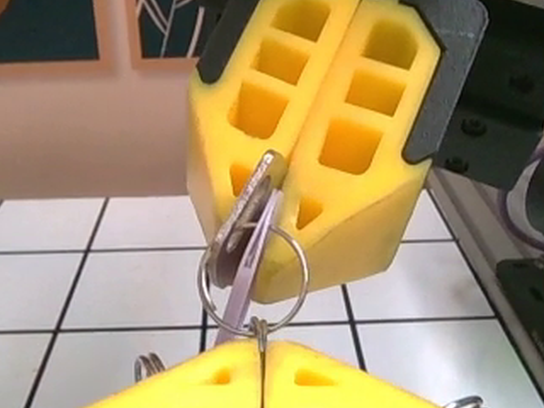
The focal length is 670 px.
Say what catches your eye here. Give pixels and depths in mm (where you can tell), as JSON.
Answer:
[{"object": "key", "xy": [249, 216], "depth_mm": 122}, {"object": "small silvery keyring", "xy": [254, 271]}]

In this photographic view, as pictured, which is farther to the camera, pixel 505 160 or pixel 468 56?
pixel 505 160

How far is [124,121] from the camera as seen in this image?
68.3 cm

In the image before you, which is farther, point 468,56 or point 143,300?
point 143,300

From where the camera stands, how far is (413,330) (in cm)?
46.0

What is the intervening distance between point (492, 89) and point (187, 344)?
0.32 metres

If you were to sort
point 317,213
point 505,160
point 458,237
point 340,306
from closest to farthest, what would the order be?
point 317,213 → point 505,160 → point 340,306 → point 458,237

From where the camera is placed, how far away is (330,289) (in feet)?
1.64

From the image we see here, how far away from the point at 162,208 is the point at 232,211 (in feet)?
1.65

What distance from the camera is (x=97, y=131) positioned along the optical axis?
687 mm

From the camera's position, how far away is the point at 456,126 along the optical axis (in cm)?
18.0

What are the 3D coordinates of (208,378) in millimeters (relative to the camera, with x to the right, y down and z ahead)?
(-8, 21, 84)

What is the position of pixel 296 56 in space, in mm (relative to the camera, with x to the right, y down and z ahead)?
(5, -30, 136)

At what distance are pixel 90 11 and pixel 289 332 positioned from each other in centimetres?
37.3

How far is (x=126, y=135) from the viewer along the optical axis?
0.69 meters

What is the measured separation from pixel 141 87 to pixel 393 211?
0.57 m

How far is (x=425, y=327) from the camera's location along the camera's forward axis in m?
0.46

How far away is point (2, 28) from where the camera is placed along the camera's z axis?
2.087ft
